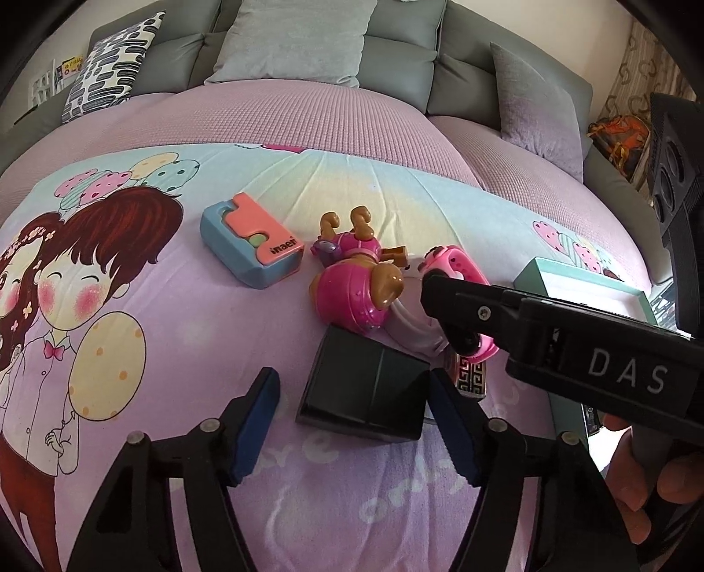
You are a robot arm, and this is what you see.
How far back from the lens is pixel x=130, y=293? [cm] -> Around 12.2 cm
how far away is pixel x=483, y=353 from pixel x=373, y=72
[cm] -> Around 82.1 cm
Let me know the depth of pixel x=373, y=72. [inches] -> Around 22.3 in
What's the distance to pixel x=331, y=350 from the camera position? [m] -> Around 0.106 m
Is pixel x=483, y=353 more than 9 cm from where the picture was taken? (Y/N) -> Y
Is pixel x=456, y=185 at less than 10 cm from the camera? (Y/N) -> N
